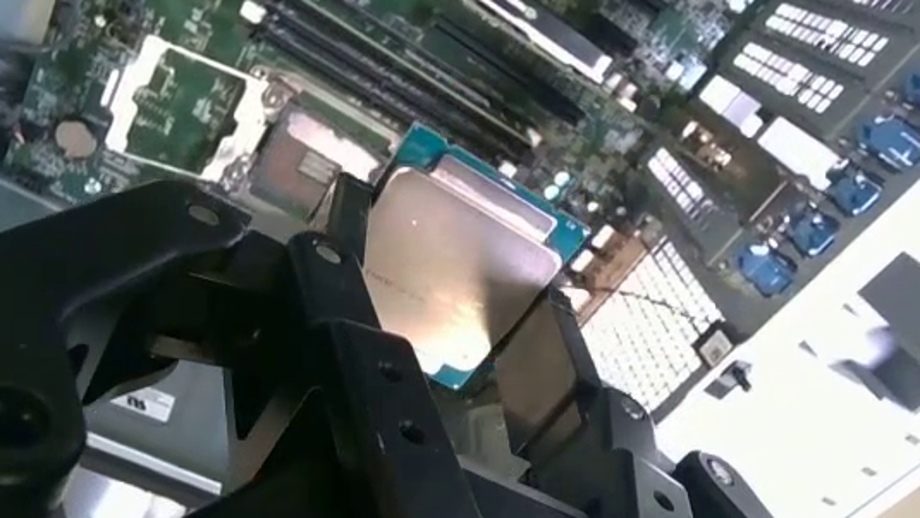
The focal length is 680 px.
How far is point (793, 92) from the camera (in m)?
0.28
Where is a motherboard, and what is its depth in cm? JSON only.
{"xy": [260, 30], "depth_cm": 32.4}
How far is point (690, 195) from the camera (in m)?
0.31
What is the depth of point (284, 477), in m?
0.08
